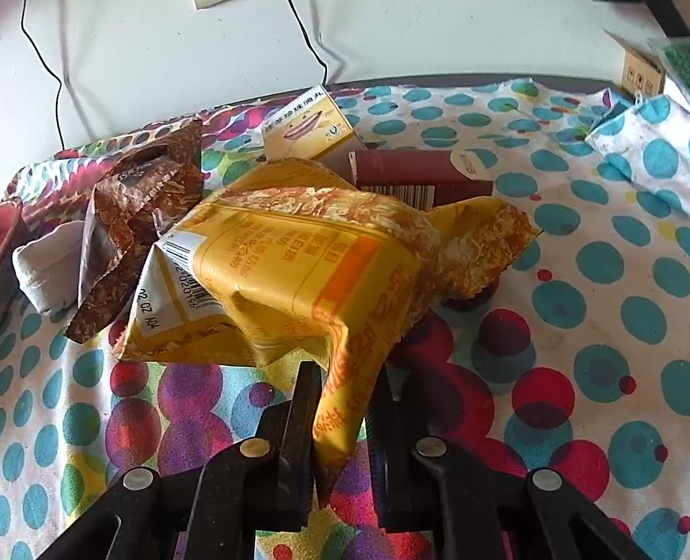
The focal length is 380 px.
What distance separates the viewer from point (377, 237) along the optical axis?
88 millimetres

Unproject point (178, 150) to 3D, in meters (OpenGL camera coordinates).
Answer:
(-0.090, 0.070, -0.184)

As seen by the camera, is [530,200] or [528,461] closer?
[528,461]

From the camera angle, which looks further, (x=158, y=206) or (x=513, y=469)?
(x=158, y=206)

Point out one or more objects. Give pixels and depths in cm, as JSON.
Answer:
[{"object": "small yellow carton", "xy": [311, 128], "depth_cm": 20.1}, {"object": "maroon box", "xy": [418, 172], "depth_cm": 15.7}, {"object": "yellow snack bag", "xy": [295, 284], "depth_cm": 8.5}]

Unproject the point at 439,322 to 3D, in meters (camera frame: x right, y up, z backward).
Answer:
(0.036, -0.016, -0.143)

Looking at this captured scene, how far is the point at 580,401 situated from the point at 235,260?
120 millimetres

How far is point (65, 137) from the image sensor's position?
17.68 inches

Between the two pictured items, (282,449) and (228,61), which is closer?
(282,449)

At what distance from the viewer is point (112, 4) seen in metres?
0.291

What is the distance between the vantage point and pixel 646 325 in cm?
11.8

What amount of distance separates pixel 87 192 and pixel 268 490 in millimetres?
378

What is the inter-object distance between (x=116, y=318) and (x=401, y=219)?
0.171m

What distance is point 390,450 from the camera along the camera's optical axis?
0.253 feet

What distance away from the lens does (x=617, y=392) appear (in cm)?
10.7

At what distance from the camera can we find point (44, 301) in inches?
7.19

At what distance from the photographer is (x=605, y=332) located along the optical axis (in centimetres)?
12.3

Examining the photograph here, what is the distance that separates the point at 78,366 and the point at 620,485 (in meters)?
0.250
